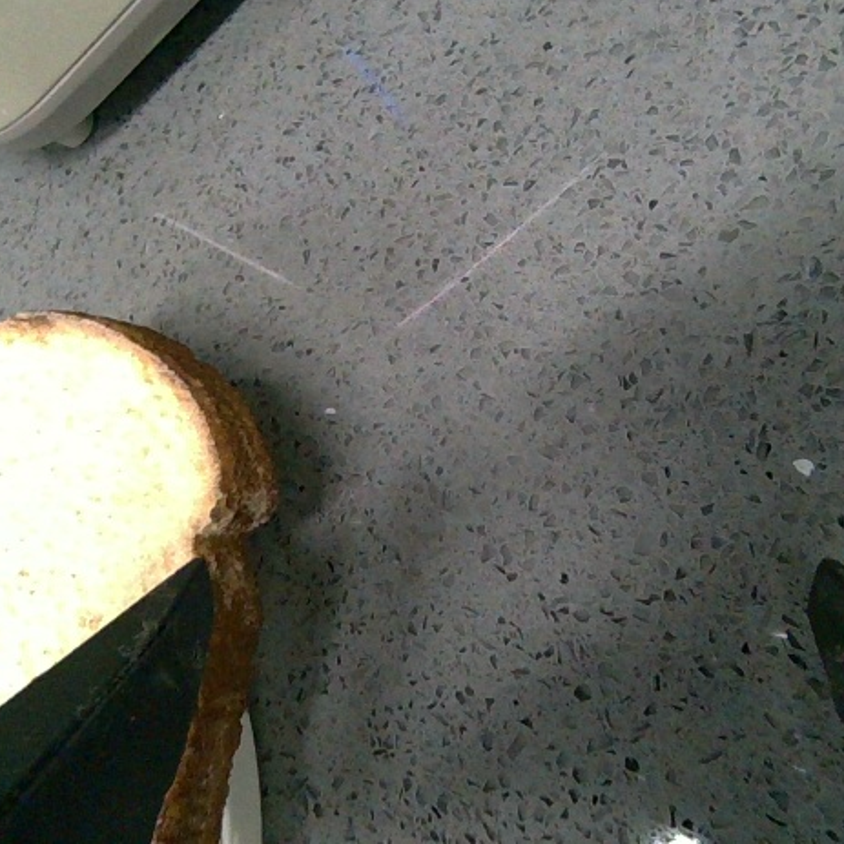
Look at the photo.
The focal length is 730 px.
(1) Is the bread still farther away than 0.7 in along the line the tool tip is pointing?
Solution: yes
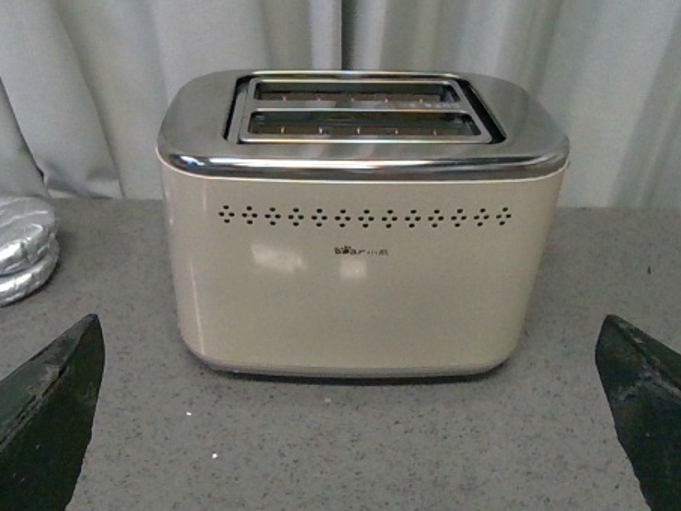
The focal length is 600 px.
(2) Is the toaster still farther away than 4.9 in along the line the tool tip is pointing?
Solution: yes
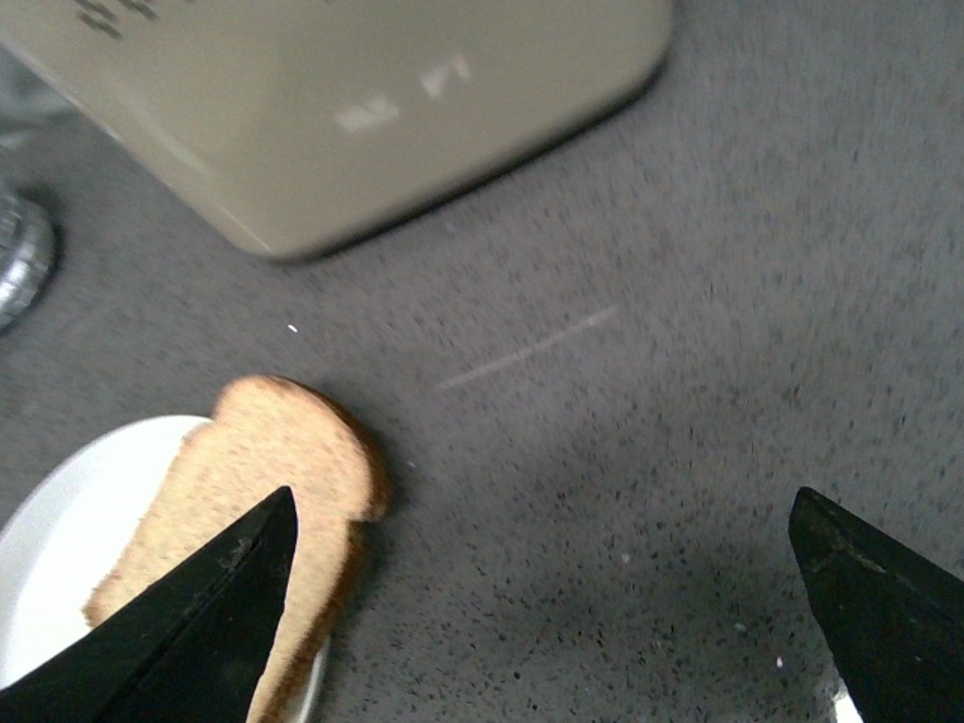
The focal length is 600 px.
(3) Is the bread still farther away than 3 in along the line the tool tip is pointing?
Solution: yes
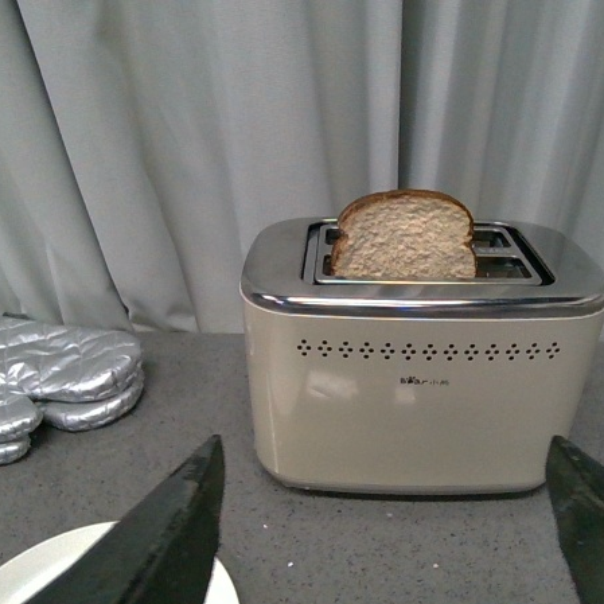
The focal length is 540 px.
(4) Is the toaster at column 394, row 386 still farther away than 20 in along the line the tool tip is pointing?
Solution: no
